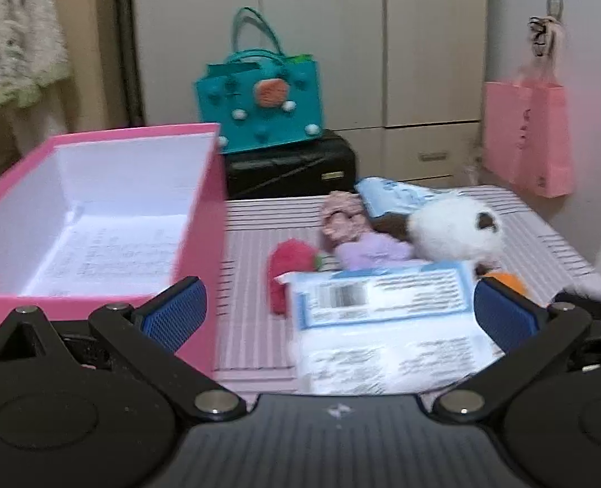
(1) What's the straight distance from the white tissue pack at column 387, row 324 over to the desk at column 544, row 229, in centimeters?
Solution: approx 27.3 cm
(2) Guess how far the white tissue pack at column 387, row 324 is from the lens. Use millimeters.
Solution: It's roughly 282 mm from the lens.
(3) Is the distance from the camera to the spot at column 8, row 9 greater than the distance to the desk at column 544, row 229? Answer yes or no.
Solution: yes
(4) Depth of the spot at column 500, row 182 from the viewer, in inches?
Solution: Approximately 45.0 in.
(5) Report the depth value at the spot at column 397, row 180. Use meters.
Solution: Around 1.329 m.
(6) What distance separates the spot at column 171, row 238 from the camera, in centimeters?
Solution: Maybe 42.8 cm.
